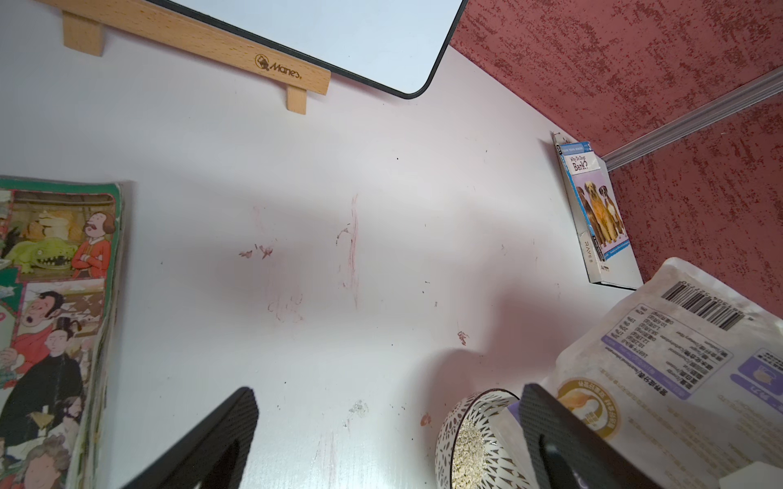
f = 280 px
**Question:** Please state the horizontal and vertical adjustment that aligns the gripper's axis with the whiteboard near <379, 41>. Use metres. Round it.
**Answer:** Left 0.01 m / up 0.13 m.

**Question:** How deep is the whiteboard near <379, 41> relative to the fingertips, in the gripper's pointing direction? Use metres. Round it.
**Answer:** 0.25 m.

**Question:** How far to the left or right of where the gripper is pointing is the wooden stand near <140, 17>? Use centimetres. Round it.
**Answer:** Left 17 cm.

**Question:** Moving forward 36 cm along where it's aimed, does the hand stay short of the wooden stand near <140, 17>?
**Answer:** No.

